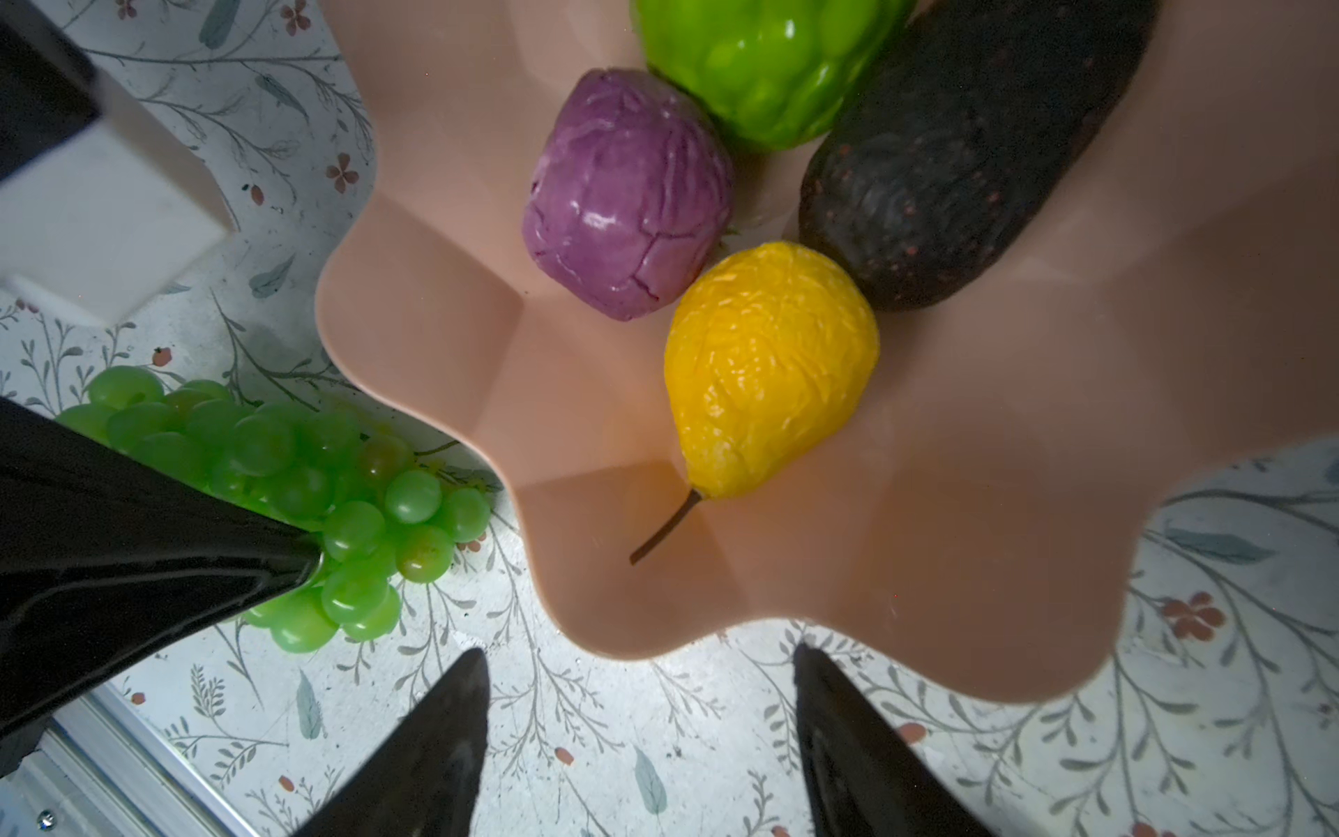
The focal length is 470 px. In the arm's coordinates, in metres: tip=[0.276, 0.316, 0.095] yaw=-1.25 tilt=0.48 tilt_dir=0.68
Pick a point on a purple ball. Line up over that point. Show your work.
Purple ball: pixel (625, 219)
Going straight down, the gripper lands at: (655, 630)
Offset right in the picture ≈ -0.006 m
Offset up in the picture ≈ 0.090 m
Picture right, in the arm's axes = (cos(yaw), sin(yaw)) = (cos(-1.25), sin(-1.25)) = (0.315, -0.949)
Picture up, in the arm's axes = (-sin(yaw), cos(yaw)) = (0.949, 0.315)
Move = offset right × picture right + offset up × picture up = -0.006 × (0.315, -0.949) + 0.090 × (0.949, 0.315) = (0.084, 0.034) m
Goal = tip + move = (0.276, 0.316) + (0.084, 0.034) = (0.360, 0.350) m
Distance to move = √(0.084² + 0.034²) = 0.091 m
Lined up already (within 0.02 m)? 0.091 ≥ 0.02, so no
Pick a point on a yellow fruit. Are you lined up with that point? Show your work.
Yellow fruit: pixel (774, 333)
Going straight down, the gripper lands at: (655, 630)
Offset right in the picture ≈ 0.027 m
Offset up in the picture ≈ 0.066 m
Picture right, in the arm's axes = (cos(yaw), sin(yaw)) = (cos(-1.25), sin(-1.25)) = (0.315, -0.949)
Picture up, in the arm's axes = (-sin(yaw), cos(yaw)) = (0.949, 0.315)
Move = offset right × picture right + offset up × picture up = 0.027 × (0.315, -0.949) + 0.066 × (0.949, 0.315) = (0.071, -0.005) m
Goal = tip + move = (0.276, 0.316) + (0.071, -0.005) = (0.347, 0.311) m
Distance to move = √(0.071² + (-0.005)²) = 0.071 m
Lined up (within 0.02 m)? 0.071 ≥ 0.02, so no
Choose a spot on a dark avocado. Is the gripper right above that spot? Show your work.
Dark avocado: pixel (983, 102)
Going straight down, the gripper lands at: (655, 630)
Offset right in the picture ≈ 0.069 m
Offset up in the picture ≈ 0.110 m
Picture right, in the arm's axes = (cos(yaw), sin(yaw)) = (cos(-1.25), sin(-1.25)) = (0.315, -0.949)
Picture up, in the arm's axes = (-sin(yaw), cos(yaw)) = (0.949, 0.315)
Move = offset right × picture right + offset up × picture up = 0.069 × (0.315, -0.949) + 0.110 × (0.949, 0.315) = (0.126, -0.031) m
Goal = tip + move = (0.276, 0.316) + (0.126, -0.031) = (0.402, 0.285) m
Distance to move = √(0.126² + (-0.031)²) = 0.130 m
Lined up (within 0.02 m)? 0.130 ≥ 0.02, so no
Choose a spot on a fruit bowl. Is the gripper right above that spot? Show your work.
Fruit bowl: pixel (1137, 353)
Going straight down, the gripper lands at: (655, 630)
Offset right in the picture ≈ 0.116 m
Offset up in the picture ≈ 0.061 m
Picture right, in the arm's axes = (cos(yaw), sin(yaw)) = (cos(-1.25), sin(-1.25)) = (0.315, -0.949)
Picture up, in the arm's axes = (-sin(yaw), cos(yaw)) = (0.949, 0.315)
Move = offset right × picture right + offset up × picture up = 0.116 × (0.315, -0.949) + 0.061 × (0.949, 0.315) = (0.094, -0.091) m
Goal = tip + move = (0.276, 0.316) + (0.094, -0.091) = (0.370, 0.225) m
Distance to move = √(0.094² + (-0.091)²) = 0.131 m
Lined up (within 0.02 m)? 0.131 ≥ 0.02, so no
